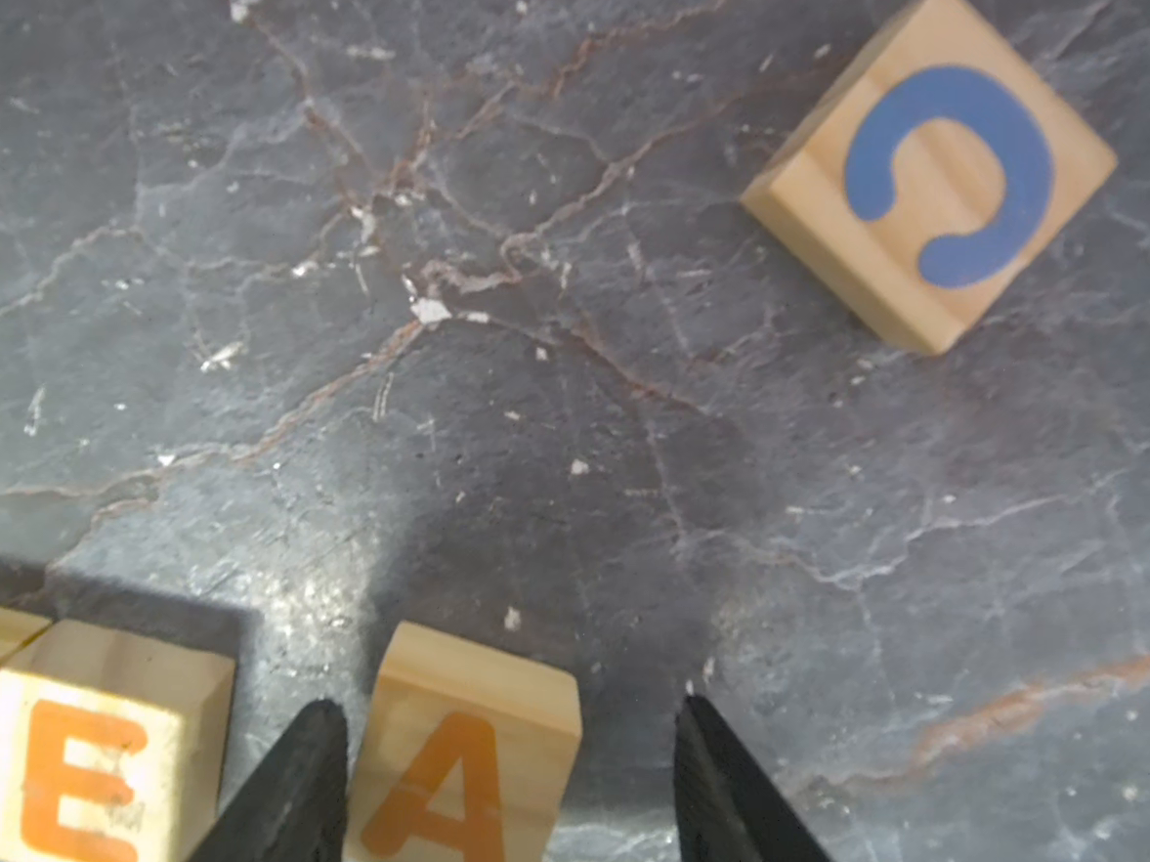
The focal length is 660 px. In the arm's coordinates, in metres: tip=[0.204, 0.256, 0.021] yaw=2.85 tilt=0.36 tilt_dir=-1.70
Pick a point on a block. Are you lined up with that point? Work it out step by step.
Block: pixel (468, 774)
Where the gripper would land: (516, 752)
Offset right in the image: about -0.006 m
Offset up in the image: about 0.001 m
Image right, in the arm's axes = (cos(yaw), sin(yaw)) = (cos(2.85), sin(2.85)) = (-0.958, 0.287)
Image up, in the arm's axes = (-sin(yaw), cos(yaw)) = (-0.287, -0.958)
Move = offset right * image right + offset up * image up = -0.006 * (-0.958, 0.287) + 0.001 * (-0.287, -0.958) = (0.005, -0.003) m
New position = tip + move = (0.204, 0.256) + (0.005, -0.003) = (0.209, 0.253) m
Length of the move = sqrt(0.005^2 + (-0.003)^2) = 0.006 m
Lined up (within 0.02 m)? 0.006 < 0.02, so yes
